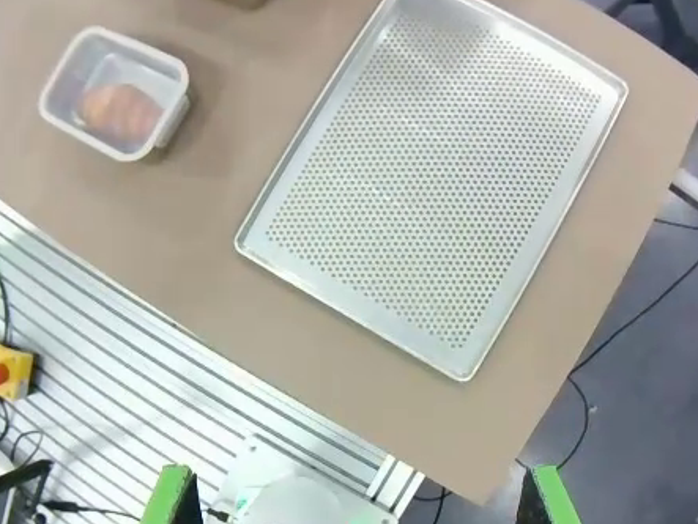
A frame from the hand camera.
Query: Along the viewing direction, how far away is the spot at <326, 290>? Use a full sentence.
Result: The distance from the camera to the spot at <326, 290> is 63.6 cm.
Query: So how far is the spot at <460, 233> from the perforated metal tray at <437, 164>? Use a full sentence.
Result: The perforated metal tray at <437, 164> lies at a distance from the spot at <460, 233> of about 8.3 cm.
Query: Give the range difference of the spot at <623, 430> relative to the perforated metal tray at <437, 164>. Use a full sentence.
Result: The range offset of the spot at <623, 430> beyond the perforated metal tray at <437, 164> is 77.1 cm.
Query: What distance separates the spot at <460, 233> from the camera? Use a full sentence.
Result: The spot at <460, 233> lies at roughly 62.6 cm from the camera.
